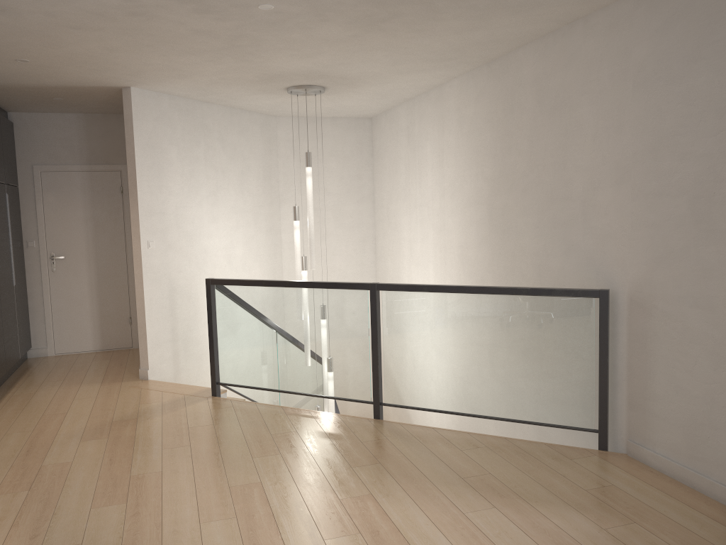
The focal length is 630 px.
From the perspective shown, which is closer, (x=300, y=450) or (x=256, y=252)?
(x=300, y=450)

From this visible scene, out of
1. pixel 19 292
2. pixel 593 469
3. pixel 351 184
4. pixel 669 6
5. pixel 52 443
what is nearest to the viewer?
pixel 669 6

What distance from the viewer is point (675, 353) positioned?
3422mm

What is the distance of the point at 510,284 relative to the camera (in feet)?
16.5

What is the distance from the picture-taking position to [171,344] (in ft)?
20.2

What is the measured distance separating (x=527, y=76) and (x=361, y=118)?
143 inches

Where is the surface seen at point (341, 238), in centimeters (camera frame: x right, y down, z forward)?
(-28, -43, 803)

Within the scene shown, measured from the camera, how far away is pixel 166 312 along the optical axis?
6.10 m

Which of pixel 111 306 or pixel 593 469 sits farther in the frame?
pixel 111 306

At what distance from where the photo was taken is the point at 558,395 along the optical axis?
4.01 meters

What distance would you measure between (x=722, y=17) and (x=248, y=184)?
517cm

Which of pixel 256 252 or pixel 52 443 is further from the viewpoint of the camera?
pixel 256 252

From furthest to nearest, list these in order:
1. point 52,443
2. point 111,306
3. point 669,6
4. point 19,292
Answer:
1. point 111,306
2. point 19,292
3. point 52,443
4. point 669,6

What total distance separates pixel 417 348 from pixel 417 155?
2.86 m

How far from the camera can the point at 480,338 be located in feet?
13.8

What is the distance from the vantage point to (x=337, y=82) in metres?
5.77

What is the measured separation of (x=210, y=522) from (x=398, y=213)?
4740 mm

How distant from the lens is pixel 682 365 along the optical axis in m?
3.38

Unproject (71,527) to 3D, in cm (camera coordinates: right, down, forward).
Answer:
(-145, 127, 312)

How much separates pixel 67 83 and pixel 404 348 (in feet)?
12.2

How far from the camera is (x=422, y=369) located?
14.5 feet

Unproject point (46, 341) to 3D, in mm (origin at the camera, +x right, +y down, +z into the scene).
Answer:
(-3570, 780, 7091)

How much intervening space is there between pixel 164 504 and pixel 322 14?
2.93m
